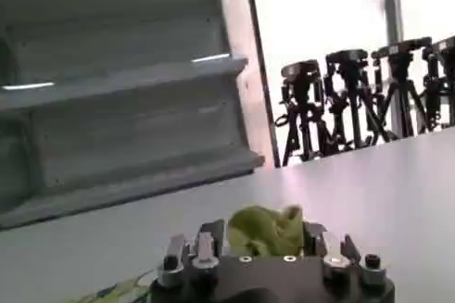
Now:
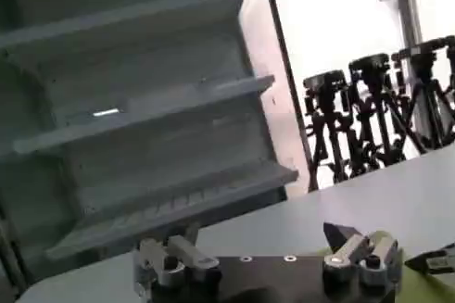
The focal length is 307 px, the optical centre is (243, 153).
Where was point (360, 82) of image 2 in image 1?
[337, 76]
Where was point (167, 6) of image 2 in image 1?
out of view
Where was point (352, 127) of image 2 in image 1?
[323, 118]
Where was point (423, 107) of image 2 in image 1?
[396, 106]
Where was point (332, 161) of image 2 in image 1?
[302, 152]
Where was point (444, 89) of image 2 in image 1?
[419, 92]
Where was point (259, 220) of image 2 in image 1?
[205, 192]
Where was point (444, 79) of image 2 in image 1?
[418, 80]
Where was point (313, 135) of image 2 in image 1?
[287, 125]
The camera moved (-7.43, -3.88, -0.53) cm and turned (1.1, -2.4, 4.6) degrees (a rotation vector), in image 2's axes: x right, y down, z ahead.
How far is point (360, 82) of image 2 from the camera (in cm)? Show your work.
Match in image 1: (337, 76)
Lens distortion: small
With the camera's turn undone = (337, 76) rotated by (-1.1, 2.4, -4.6) degrees = (344, 73)
Shift in x = 344 - 360 = -16 px
Pixels from centre = 344 - 243 = 101 px
Depth = (focal length * move right - pixels from centre * move ahead) / shift = (307 * (-7.43) - 101 * (-0.53)) / (-16) = (-2281.01 - (-53.53)) / (-16) = -2227.48 / (-16) = 139.2 cm
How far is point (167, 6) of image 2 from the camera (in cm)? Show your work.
Match in image 1: out of view, so can't triangulate
Depth ≈ 104.0 cm
